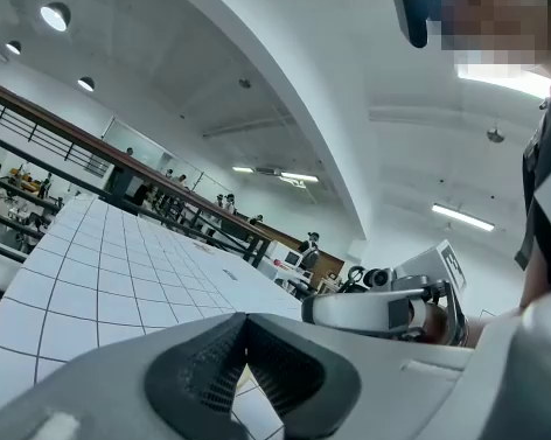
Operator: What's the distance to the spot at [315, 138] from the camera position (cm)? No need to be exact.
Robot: 178
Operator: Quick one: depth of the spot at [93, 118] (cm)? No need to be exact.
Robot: 322
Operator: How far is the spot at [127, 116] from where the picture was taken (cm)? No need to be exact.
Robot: 377
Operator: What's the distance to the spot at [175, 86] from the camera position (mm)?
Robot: 3633
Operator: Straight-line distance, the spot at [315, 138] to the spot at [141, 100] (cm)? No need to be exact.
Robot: 546
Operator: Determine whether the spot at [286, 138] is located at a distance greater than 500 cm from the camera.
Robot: Nope
